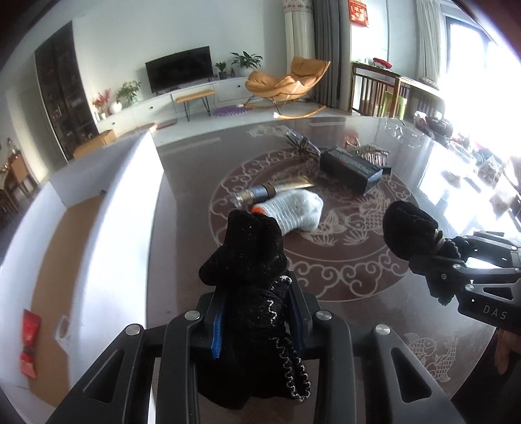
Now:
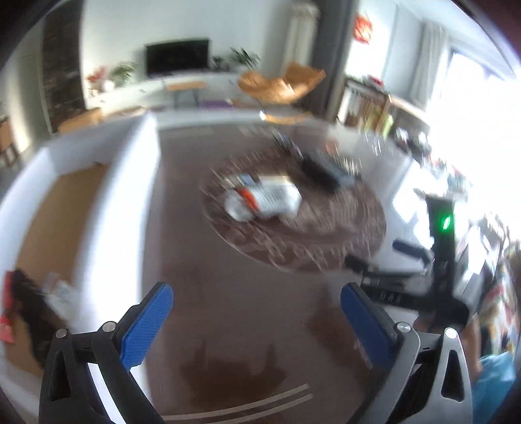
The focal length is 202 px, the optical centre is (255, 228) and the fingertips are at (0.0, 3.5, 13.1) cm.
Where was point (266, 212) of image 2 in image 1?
[284, 229]
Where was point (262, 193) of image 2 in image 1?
[277, 206]
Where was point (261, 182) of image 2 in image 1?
[276, 193]
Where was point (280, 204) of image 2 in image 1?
[299, 217]
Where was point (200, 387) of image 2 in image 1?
out of view
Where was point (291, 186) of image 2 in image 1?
[310, 192]
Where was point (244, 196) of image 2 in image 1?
[256, 212]
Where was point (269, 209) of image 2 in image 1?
[286, 225]
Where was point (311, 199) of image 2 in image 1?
[337, 204]
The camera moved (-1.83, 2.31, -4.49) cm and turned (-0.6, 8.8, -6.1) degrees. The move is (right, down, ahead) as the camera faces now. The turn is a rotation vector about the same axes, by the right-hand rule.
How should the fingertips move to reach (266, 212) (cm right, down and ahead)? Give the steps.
Same point in image 1: (284, 229)
Lens distortion: small
With the camera's turn undone = (284, 229) rotated by (0.6, -8.8, 6.1) degrees = (253, 228)
Parallax in y = 228 - 212 = 16 px
Pixels from centre = 228 - 228 = 0 px
Depth = (focal length * move down - pixels from centre * move ahead) / parallax = (202 * 2.31 - 0 * (-4.49)) / 16 = (466.62 - 0) / 16 = 466.62 / 16 = 29.2 cm
Right of the camera ≈ 1.7 cm
Down from the camera ≈ -2.2 cm
From the fingertips = (right, down, depth) - fingertips = (1.7, -2.2, 29.2) - (0.0, 3.5, 13.1) = (1.7, -5.7, 16.1) cm
Between the fingers? no
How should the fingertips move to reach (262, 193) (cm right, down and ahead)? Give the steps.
Same point in image 1: (277, 206)
Lens distortion: small
With the camera's turn undone = (277, 206) rotated by (0.6, -8.8, 6.1) degrees = (248, 205)
Parallax in x = 248 - 262 = -14 px
Pixels from centre = 248 - 255 = -7 px
Depth = (focal length * move right - pixels from centre * move ahead) / parallax = (202 * (-1.83) - (-7) * (-4.49)) / (-14) = (-369.66 - 31.43) / (-14) = -401.09 / (-14) = 28.6 cm
Right of the camera = (x - centre x) * depth / focal length = (262 - 255) * 28.6 / 202 = 1.0 cm
Down from the camera = (y - centre y) * depth / focal length = (193 - 228) * 28.6 / 202 = -5.0 cm
From the fingertips = (right, down, depth) - fingertips = (1.0, -5.0, 28.6) - (0.0, 3.5, 13.1) = (1.0, -8.5, 15.5) cm
Between the fingers? no
